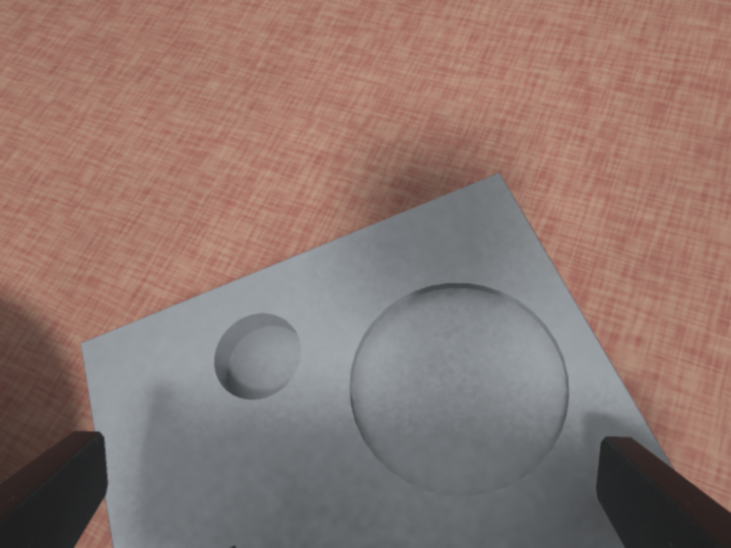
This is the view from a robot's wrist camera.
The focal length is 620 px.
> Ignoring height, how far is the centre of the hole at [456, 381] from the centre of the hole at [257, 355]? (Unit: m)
0.054
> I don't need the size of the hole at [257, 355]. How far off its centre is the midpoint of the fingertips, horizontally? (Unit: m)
0.044
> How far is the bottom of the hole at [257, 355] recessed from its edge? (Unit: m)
0.010
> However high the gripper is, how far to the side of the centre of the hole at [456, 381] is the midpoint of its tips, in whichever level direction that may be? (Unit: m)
0.032
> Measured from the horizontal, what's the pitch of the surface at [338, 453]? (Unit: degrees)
0
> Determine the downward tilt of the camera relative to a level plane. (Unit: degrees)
63
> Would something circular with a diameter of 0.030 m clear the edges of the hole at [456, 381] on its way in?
Yes
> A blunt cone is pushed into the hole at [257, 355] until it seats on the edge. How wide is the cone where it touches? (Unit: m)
0.024
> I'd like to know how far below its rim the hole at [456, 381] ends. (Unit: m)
0.004
